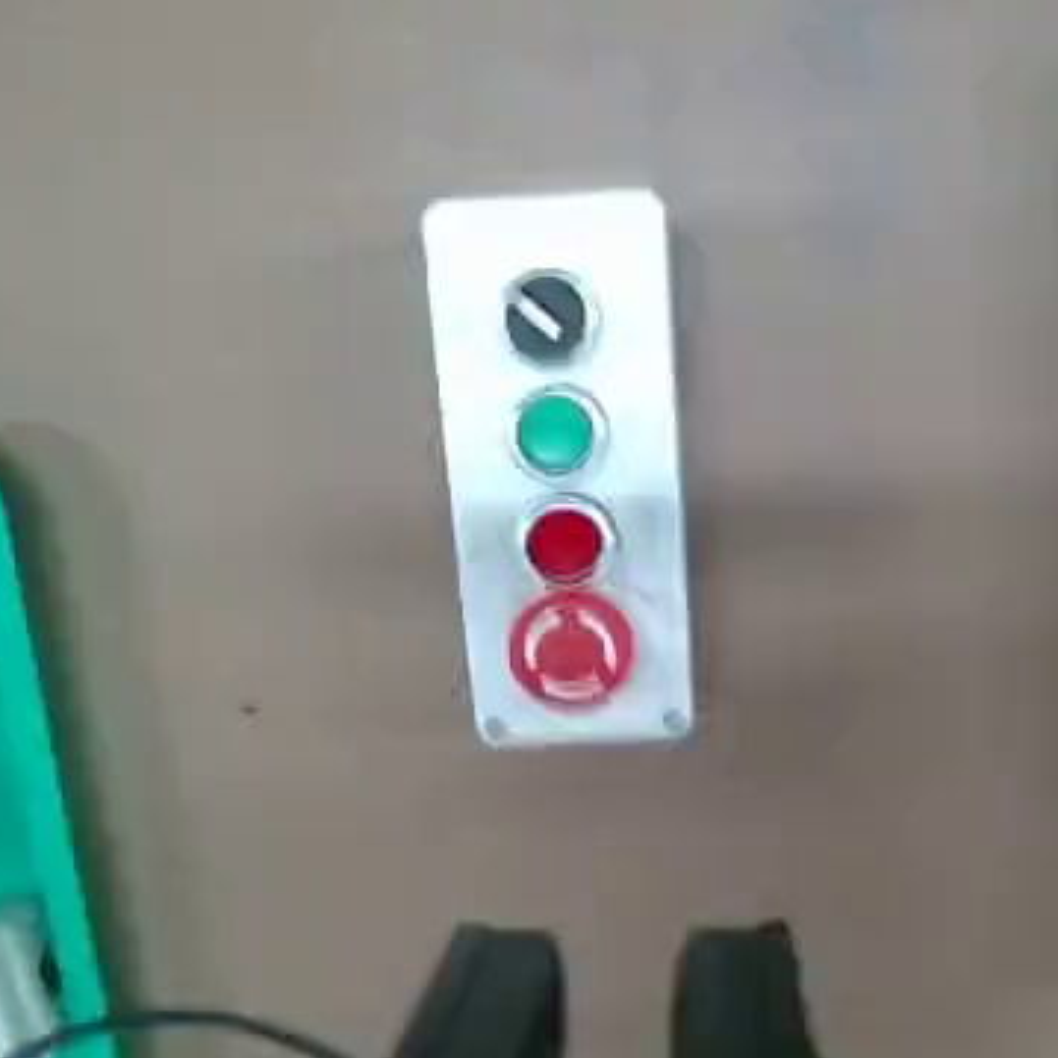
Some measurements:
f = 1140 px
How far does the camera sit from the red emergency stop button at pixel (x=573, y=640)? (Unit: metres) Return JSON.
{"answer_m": 0.344}

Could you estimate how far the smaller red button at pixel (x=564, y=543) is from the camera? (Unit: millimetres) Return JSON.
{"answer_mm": 344}

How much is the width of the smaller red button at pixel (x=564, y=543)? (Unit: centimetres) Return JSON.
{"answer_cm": 2.4}

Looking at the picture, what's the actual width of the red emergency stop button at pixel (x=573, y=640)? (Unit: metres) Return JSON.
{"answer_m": 0.037}

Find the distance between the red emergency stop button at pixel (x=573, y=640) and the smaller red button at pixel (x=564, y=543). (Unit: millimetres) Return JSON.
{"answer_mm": 29}

